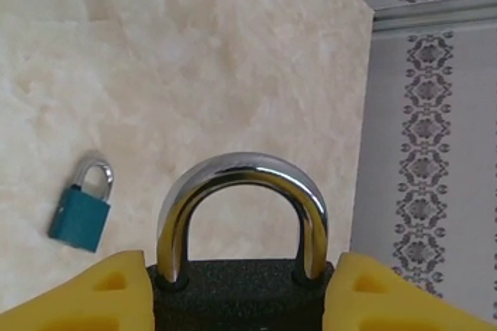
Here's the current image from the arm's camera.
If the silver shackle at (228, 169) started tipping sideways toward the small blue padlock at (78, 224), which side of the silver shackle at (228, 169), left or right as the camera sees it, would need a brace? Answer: left
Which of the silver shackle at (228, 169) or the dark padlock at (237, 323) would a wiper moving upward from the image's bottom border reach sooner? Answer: the dark padlock
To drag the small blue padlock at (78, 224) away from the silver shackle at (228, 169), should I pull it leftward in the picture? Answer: yes
